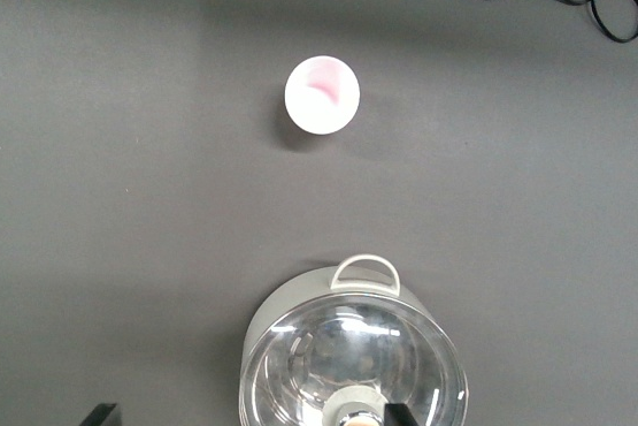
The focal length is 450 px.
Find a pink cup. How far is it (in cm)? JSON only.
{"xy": [321, 94], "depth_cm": 52.9}
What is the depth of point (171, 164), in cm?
54.9
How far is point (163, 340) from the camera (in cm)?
59.2
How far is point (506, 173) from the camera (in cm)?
55.0
